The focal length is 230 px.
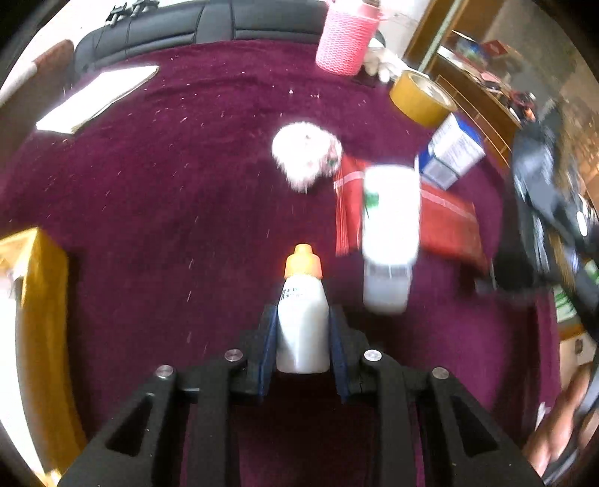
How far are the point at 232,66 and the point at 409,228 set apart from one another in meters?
0.34

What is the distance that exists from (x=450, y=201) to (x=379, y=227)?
0.12 meters

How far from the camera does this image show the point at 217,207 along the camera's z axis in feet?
0.49

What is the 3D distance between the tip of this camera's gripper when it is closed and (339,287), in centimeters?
3.1

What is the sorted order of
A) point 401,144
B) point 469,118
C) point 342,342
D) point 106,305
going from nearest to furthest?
point 342,342 → point 106,305 → point 401,144 → point 469,118

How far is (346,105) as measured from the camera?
24.2 cm

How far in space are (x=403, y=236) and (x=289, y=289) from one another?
6.6 centimetres

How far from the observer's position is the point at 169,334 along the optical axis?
11.0 centimetres

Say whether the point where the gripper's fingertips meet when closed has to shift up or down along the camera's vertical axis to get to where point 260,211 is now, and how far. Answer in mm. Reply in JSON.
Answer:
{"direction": "up", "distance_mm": 63}

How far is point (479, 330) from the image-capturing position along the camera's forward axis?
0.15 meters

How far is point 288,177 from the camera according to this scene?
0.16m

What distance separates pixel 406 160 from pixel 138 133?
0.929 ft

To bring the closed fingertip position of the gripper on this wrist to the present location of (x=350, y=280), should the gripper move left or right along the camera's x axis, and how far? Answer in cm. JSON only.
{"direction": "right", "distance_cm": 3.2}

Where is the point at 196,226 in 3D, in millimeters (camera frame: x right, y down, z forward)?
(-69, -18, 140)

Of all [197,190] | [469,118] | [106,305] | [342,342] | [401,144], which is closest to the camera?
[342,342]

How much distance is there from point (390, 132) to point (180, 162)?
234mm

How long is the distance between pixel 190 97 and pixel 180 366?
26.7 cm

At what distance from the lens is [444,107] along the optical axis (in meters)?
0.24

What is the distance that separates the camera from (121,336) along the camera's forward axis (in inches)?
3.97

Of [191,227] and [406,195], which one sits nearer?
[406,195]

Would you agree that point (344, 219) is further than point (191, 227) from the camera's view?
Yes

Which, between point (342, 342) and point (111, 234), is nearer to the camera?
point (342, 342)

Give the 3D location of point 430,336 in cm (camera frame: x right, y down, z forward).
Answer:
(9.5, 6.1, 14.2)

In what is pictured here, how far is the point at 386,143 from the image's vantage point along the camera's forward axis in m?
0.22

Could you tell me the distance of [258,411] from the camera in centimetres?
10.4

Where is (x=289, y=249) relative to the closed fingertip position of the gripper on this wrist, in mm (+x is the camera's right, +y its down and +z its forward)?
(-7, -37, 16)

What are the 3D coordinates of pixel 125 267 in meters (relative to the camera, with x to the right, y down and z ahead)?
(-0.114, 0.009, 0.118)
